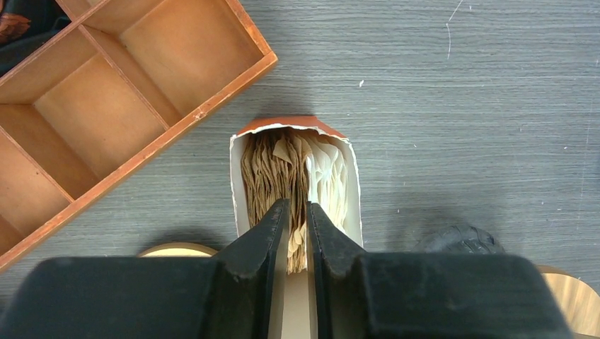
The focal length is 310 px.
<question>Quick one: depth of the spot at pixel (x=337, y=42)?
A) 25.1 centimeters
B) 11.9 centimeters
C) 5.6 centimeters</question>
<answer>A) 25.1 centimeters</answer>
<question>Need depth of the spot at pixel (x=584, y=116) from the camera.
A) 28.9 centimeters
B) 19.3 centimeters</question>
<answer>A) 28.9 centimeters</answer>
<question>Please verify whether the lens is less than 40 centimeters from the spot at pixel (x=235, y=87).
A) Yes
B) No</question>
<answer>A) Yes</answer>
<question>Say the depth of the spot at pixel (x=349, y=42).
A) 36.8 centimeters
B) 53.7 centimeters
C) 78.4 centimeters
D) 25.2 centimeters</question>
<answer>D) 25.2 centimeters</answer>
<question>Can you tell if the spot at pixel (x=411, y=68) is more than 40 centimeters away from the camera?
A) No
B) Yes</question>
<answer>A) No</answer>
